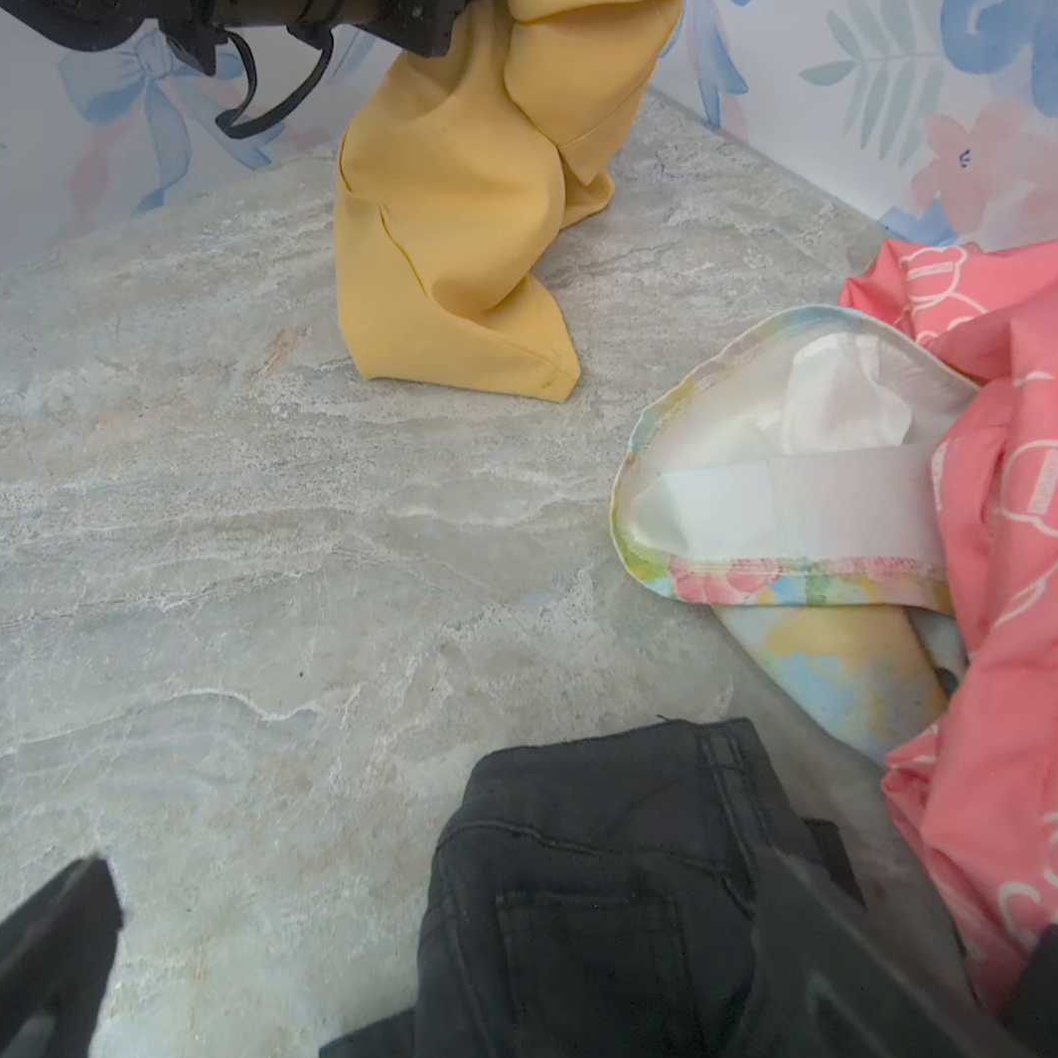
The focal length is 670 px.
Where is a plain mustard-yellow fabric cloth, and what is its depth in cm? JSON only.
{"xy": [484, 136], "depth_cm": 37.9}
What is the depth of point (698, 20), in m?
0.549
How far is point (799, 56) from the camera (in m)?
0.492
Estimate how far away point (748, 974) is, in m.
0.169
